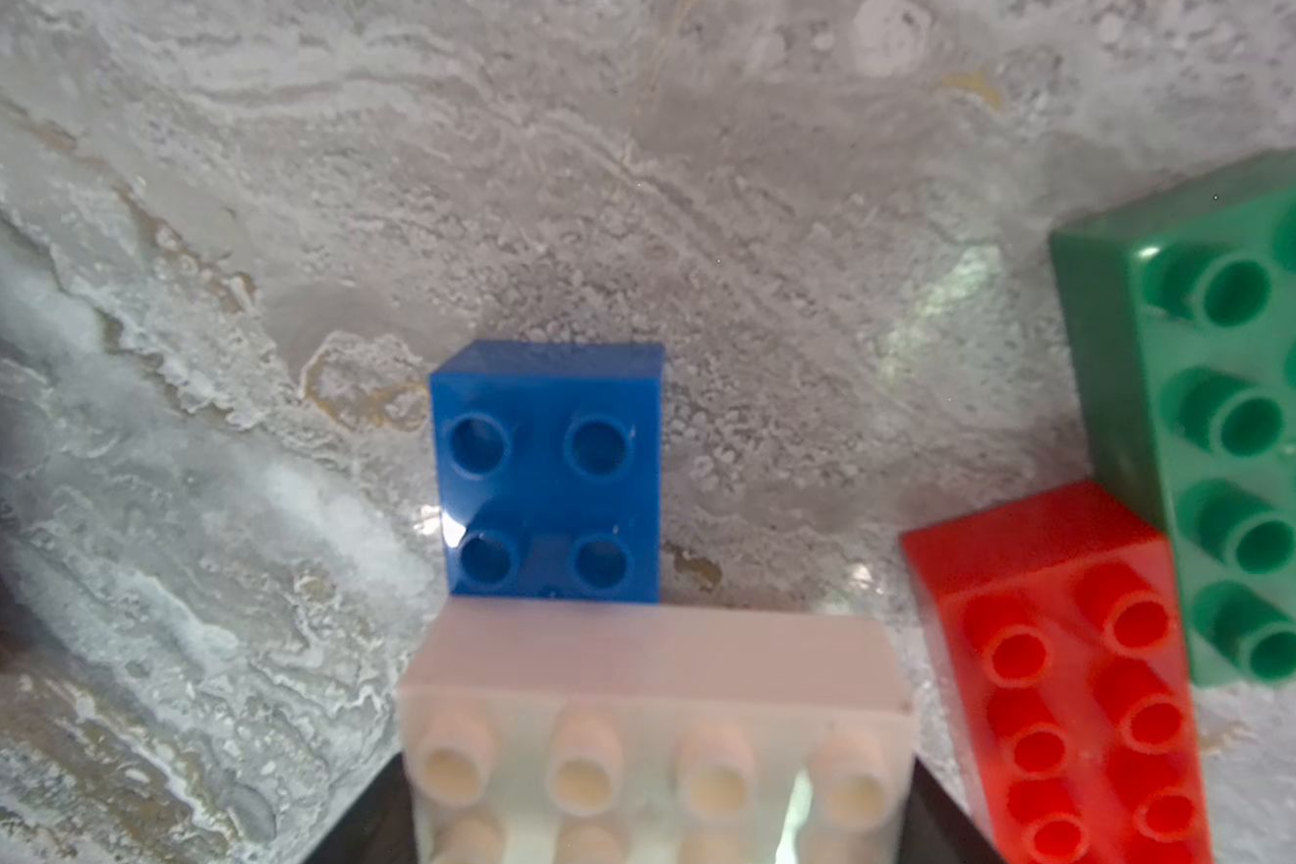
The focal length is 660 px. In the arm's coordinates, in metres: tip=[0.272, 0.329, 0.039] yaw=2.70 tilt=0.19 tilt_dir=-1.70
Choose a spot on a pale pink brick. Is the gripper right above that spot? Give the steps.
Pale pink brick: at (659, 682)
Where the gripper would land: (649, 790)
Gap right in the image ~ 0.002 m
Gap up in the image ~ 0.022 m
Image right, in the arm's axes = (cos(yaw), sin(yaw)) = (cos(2.70), sin(2.70)) = (-0.904, 0.427)
Image up, in the arm's axes = (-sin(yaw), cos(yaw)) = (-0.427, -0.904)
Move = gap right * image right + gap up * image up = 0.002 * (-0.904, 0.427) + 0.022 * (-0.427, -0.904) = (-0.011, -0.019) m
Target = tip + move = (0.272, 0.329) + (-0.011, -0.019) = (0.261, 0.310) m
Distance to move = sqrt((-0.011)**2 + (-0.019)**2) = 0.022 m
Lined up (within 0.02 m)? 0.022 >= 0.02, so no
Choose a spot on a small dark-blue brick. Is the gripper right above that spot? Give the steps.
Small dark-blue brick: at (548, 469)
Where the gripper would land: (649, 790)
Gap right in the image ~ -0.015 m
Gap up in the image ~ 0.043 m
Image right, in the arm's axes = (cos(yaw), sin(yaw)) = (cos(2.70), sin(2.70)) = (-0.904, 0.427)
Image up, in the arm's axes = (-sin(yaw), cos(yaw)) = (-0.427, -0.904)
Move = gap right * image right + gap up * image up = -0.015 * (-0.904, 0.427) + 0.043 * (-0.427, -0.904) = (-0.005, -0.045) m
Target = tip + move = (0.272, 0.329) + (-0.005, -0.045) = (0.267, 0.284) m
Distance to move = sqrt((-0.005)**2 + (-0.045)**2) = 0.045 m
Lined up (within 0.02 m)? 0.045 >= 0.02, so no
